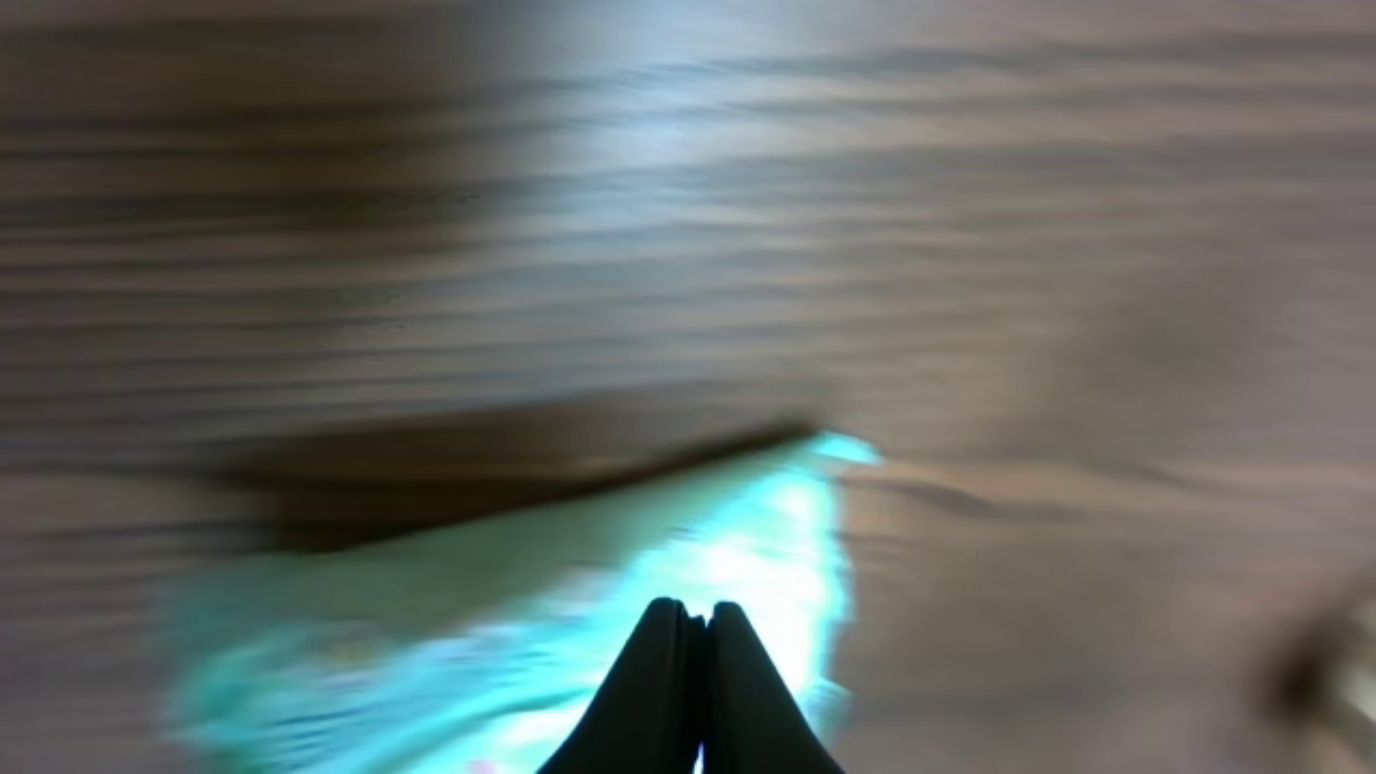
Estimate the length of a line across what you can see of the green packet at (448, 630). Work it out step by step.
Real span ≈ 14.3 cm
Endpoints: (176, 664), (848, 582)
Apparent span = sqrt((848 - 176)^2 + (664 - 582)^2) = 677 px
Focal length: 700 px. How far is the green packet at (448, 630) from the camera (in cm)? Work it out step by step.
Depth = focal length * real span / apparent span = 700 * 14.3 / 677 = 14.8 cm
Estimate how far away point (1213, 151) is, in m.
0.154
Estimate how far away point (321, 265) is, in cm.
11.8
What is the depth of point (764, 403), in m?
0.148
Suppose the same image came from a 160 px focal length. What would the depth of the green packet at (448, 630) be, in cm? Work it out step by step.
Depth = focal length * real span / apparent span = 160 * 14.3 / 677 = 3.4 cm
